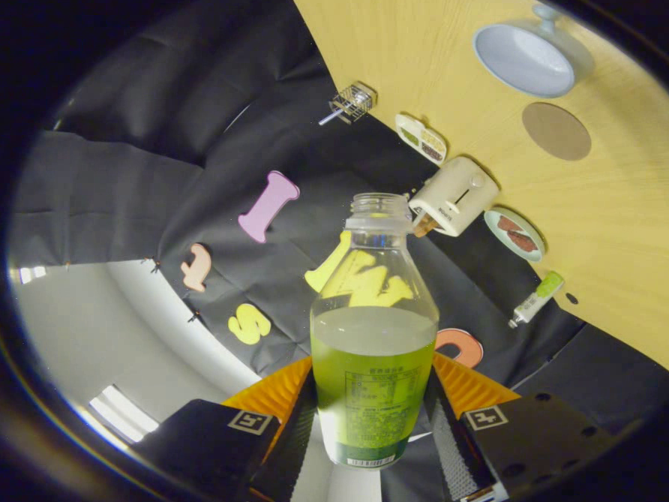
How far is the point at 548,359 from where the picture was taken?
0.550m

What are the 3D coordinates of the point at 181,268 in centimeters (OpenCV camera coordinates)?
(-70.1, 8.5, 93.0)

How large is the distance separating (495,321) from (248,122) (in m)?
1.182

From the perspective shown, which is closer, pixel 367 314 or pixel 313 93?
pixel 367 314

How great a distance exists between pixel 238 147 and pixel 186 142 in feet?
0.873

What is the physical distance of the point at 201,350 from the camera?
1.144m

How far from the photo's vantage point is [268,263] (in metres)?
0.775

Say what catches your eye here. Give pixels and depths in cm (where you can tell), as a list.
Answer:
- cup [526, 57]
- table [634, 219]
- coaster [556, 131]
- toaster [454, 194]: 39.0 cm
- bottle [373, 340]: 8.5 cm

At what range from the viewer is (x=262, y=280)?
791 millimetres

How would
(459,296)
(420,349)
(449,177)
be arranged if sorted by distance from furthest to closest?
(459,296) > (449,177) > (420,349)

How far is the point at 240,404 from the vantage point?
2.96 inches

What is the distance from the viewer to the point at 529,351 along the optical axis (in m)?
0.575

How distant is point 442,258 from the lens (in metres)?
0.629

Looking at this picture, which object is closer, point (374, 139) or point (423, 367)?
point (423, 367)

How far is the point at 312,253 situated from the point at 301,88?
2.288 ft

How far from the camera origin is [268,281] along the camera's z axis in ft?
2.575

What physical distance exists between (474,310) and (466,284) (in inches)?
4.08

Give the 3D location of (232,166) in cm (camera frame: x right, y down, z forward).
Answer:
(-38.1, -35.1, 77.9)
